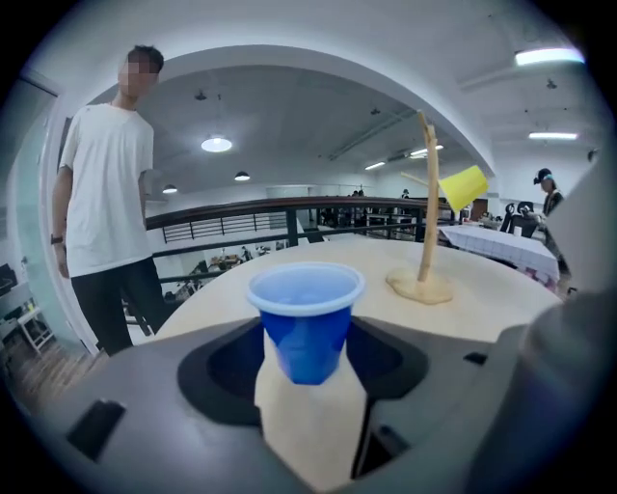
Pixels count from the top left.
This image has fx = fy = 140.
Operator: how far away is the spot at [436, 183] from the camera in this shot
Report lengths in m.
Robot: Close to 0.22 metres.
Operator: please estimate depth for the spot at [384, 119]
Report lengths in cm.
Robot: 298 centimetres, roughly.
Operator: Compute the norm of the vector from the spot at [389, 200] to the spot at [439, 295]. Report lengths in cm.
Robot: Roughly 104 centimetres in a straight line.
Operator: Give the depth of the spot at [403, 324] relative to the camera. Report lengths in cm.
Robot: 19 centimetres, roughly.
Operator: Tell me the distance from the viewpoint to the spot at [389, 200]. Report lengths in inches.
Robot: 42 inches, roughly.
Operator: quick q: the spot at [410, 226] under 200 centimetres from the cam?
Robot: Yep
